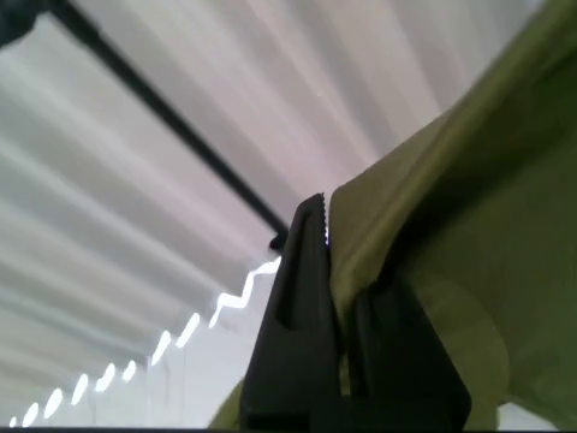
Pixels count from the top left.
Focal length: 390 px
Query: distance from camera to the surface at (95,153)? Give it in meters.
Result: ~1.16 m
Query: am i right that the surface at (152,223) is further from camera than the surface at (192,87)
Reply YES or NO.
Result: YES
Query: which of the surface at (220,241) and the surface at (182,89) does the camera see from farther away
Result: the surface at (220,241)
Query: What's the z-distance of the surface at (30,356) from the camera? Give it in meters.
Result: ~1.60 m
